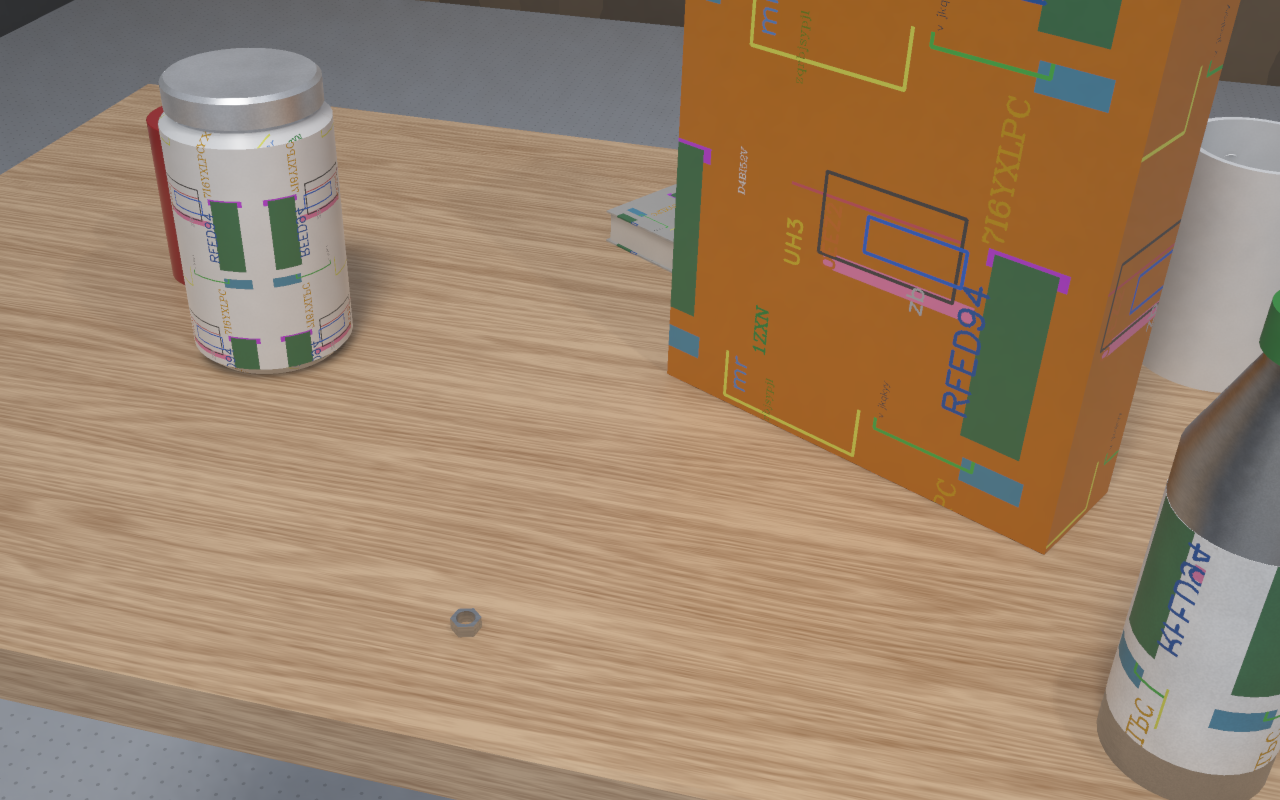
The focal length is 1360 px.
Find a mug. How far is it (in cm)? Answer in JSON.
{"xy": [1222, 259], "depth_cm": 60.3}
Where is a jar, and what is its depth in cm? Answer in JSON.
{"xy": [256, 207], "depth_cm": 57.3}
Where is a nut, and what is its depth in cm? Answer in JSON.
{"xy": [466, 617], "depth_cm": 48.7}
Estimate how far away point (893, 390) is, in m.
0.547
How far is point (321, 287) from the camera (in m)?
0.609
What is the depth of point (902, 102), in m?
0.491
